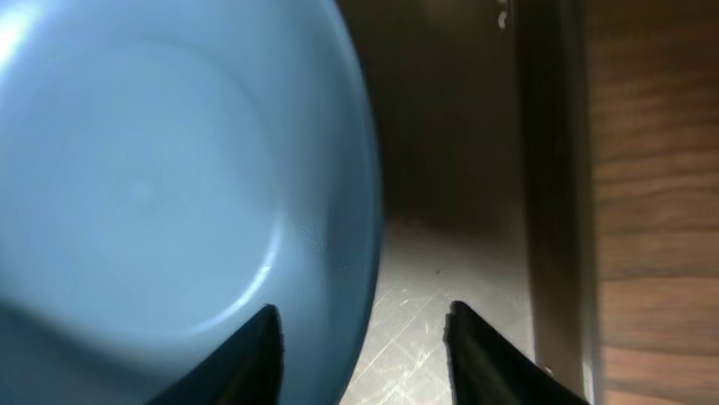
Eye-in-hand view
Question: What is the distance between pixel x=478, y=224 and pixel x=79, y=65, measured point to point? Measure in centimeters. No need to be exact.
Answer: Around 16cm, point to point.

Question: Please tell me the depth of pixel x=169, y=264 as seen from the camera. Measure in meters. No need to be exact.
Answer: Looks like 0.14m.

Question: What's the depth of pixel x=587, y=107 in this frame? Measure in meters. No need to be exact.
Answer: Roughly 0.11m.

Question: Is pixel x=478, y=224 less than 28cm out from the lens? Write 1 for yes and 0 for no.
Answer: 1

